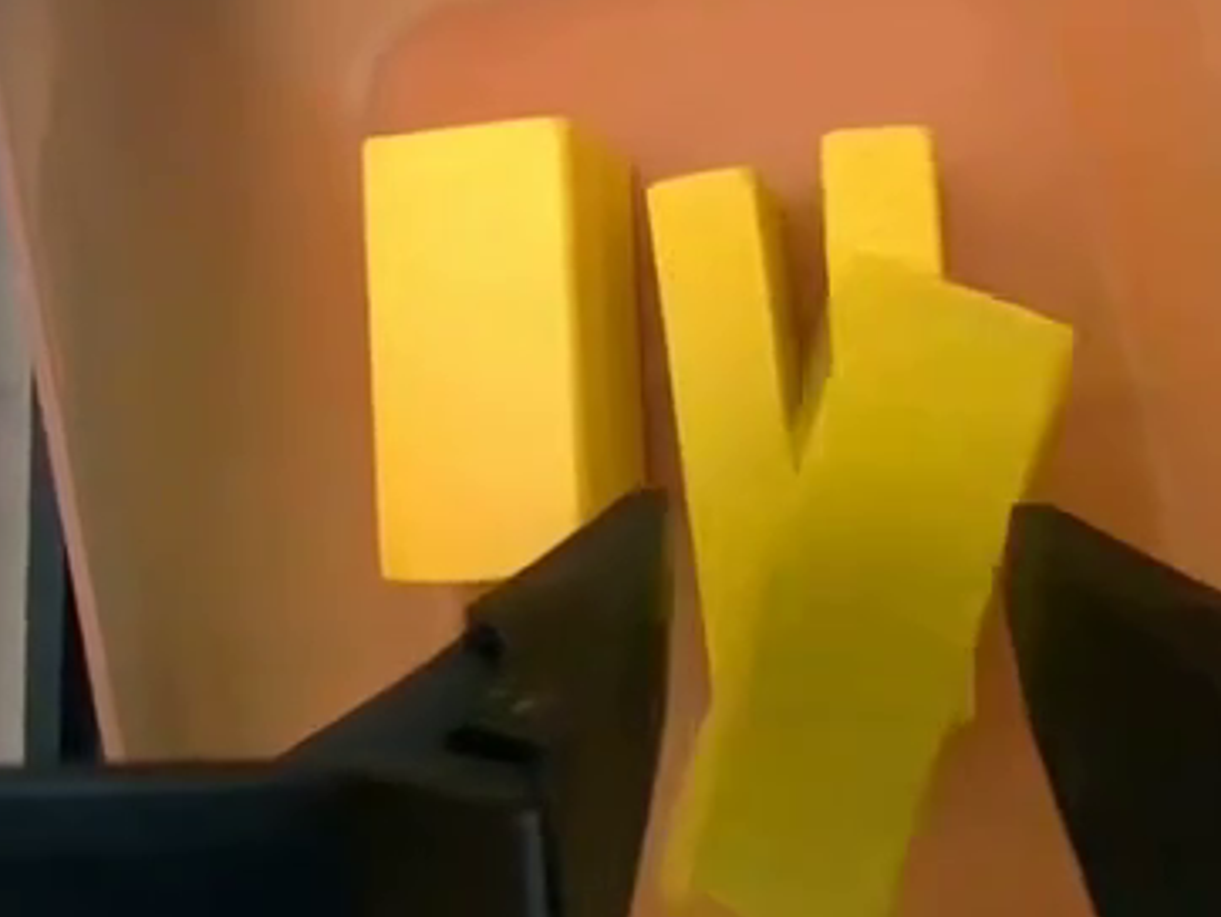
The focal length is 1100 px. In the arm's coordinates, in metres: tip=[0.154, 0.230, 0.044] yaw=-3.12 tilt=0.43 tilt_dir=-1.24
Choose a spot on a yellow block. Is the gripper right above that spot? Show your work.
Yellow block: pixel (497, 197)
Spot straight below the gripper: (858, 567)
Offset right in the picture ≈ -0.047 m
Offset up in the picture ≈ 0.044 m
Picture right, in the arm's axes = (cos(yaw), sin(yaw)) = (cos(-3.12), sin(-3.12)) = (-1.000, -0.022)
Picture up, in the arm's axes = (-sin(yaw), cos(yaw)) = (0.022, -1.000)
Move = offset right × picture right + offset up × picture up = -0.047 × (-1.000, -0.022) + 0.044 × (0.022, -1.000) = (0.048, -0.043) m
Goal = tip + move = (0.154, 0.230) + (0.048, -0.043) = (0.202, 0.187) m
Length of the move = √(0.048² + (-0.043)²) = 0.064 m
Lined up (within 0.02 m)? 0.064 ≥ 0.02, so no
